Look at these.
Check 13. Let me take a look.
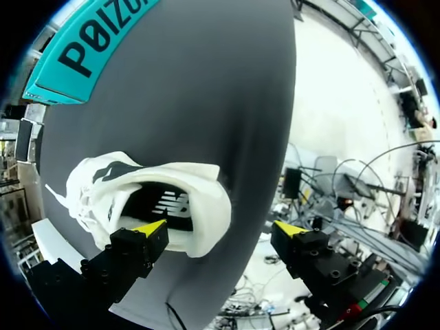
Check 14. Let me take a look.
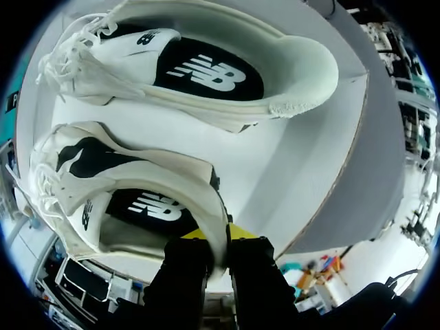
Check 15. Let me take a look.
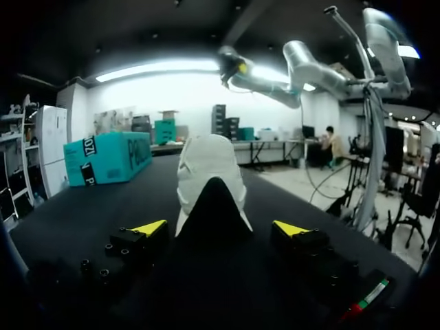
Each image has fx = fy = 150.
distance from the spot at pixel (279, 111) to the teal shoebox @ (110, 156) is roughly 4.105 m
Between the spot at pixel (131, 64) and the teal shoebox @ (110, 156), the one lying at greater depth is the spot at pixel (131, 64).
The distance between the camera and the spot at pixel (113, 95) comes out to 2.448 m.
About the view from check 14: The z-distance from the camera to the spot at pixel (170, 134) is 0.154 m.
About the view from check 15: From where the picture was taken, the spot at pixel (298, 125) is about 3.815 m away.
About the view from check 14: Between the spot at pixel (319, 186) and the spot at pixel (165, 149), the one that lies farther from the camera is the spot at pixel (165, 149).
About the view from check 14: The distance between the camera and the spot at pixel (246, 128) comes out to 0.162 m.
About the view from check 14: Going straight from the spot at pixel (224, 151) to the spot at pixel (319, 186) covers 0.109 m.
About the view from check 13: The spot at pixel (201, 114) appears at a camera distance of 0.196 m.
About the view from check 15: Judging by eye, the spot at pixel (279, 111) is 3.596 m from the camera.
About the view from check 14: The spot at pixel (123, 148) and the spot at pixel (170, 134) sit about 0.055 m from each other.
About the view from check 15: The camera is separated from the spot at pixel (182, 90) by 2.918 m.
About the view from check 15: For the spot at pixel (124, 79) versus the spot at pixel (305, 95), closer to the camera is the spot at pixel (124, 79).
